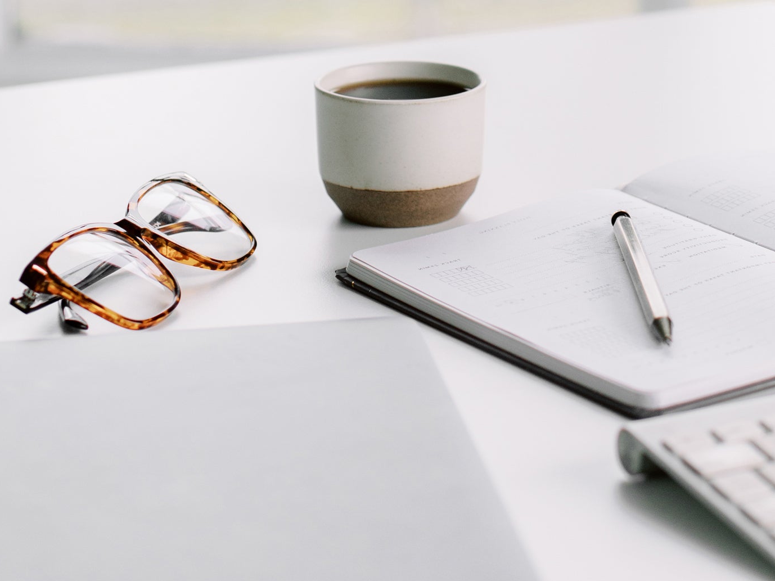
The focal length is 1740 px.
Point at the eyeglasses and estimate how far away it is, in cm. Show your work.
Position in the image: (130, 260)
Endpoints: (14, 305), (233, 214)
Apparent size = sqrt((233 - 14)^2 + (305 - 214)^2) = 237 px
Actual size: about 9.9 cm
Depth = focal length * actual size / apparent size = 1740 * 9.9 / 237 = 72.7 cm
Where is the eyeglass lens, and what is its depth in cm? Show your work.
Position in the image: (112, 274)
Endpoints: (59, 246), (170, 304)
Apparent size = sqrt((170 - 59)^2 + (304 - 246)^2) = 125 px
Actual size: about 5.2 cm
Depth = focal length * actual size / apparent size = 1740 * 5.2 / 125 = 72.4 cm
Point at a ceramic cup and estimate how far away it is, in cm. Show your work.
Position in the image: (400, 143)
Endpoints: (318, 139), (481, 146)
Apparent size = sqrt((481 - 318)^2 + (146 - 139)^2) = 163 px
Actual size: about 7.4 cm
Depth = focal length * actual size / apparent size = 1740 * 7.4 / 163 = 79.0 cm
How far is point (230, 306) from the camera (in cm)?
71.9
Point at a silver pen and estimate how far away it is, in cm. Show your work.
Position in the image: (643, 275)
Endpoints: (617, 212), (668, 342)
Apparent size = sqrt((668 - 617)^2 + (342 - 212)^2) = 140 px
Actual size: about 5.6 cm
Depth = focal length * actual size / apparent size = 1740 * 5.6 / 140 = 69.6 cm
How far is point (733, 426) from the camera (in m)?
0.582
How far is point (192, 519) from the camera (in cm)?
56.1
